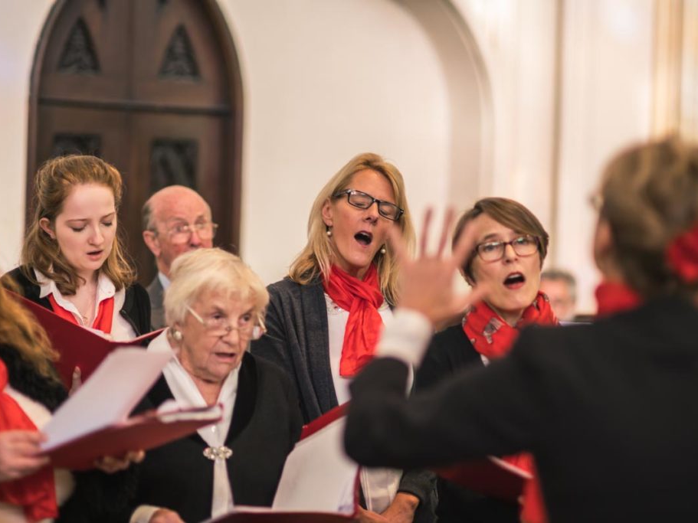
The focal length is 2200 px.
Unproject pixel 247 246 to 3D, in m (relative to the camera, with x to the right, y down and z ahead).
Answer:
(-0.59, -0.09, 12.87)

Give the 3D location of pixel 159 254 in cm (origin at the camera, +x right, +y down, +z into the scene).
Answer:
(-78, -3, 907)

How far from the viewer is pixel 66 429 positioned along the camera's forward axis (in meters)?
4.41

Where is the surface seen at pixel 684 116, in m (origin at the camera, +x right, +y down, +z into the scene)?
(2.28, -0.99, 14.95)

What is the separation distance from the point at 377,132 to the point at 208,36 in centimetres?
142

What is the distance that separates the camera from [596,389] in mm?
3291

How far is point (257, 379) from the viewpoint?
5.91 m

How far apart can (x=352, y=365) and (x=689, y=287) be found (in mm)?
3241

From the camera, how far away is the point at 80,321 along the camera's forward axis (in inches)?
270

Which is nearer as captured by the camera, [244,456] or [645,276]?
[645,276]

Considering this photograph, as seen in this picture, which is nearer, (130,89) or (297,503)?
(297,503)

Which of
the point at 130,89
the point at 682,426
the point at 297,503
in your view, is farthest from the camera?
the point at 130,89

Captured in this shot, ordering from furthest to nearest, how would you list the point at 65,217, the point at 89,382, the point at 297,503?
the point at 65,217
the point at 297,503
the point at 89,382

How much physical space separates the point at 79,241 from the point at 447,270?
3331 millimetres

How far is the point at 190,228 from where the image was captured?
8.98 metres

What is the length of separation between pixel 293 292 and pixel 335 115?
6.48 metres

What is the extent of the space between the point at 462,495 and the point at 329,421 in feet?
1.70

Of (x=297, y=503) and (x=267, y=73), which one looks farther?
(x=267, y=73)

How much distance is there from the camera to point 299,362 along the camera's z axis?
260 inches

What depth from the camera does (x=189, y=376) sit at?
18.6ft

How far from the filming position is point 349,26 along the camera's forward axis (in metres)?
13.4

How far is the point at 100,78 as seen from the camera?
1227 cm

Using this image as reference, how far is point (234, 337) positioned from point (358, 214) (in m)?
1.53
